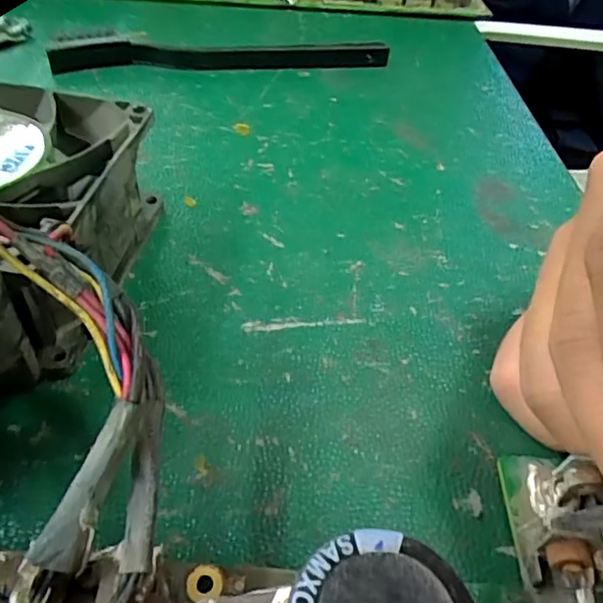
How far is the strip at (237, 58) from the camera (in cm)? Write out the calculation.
Edges: (48, 58), (389, 51)
Physical size ≈ 17.0 cm
Apparent size = √((389 - 48)² + (58 - 51)²) = 341 px
Focal length ≈ 560 px
Distance = focal length · physical size / apparent size = 560 · 17.0 / 341 = 27.9 cm
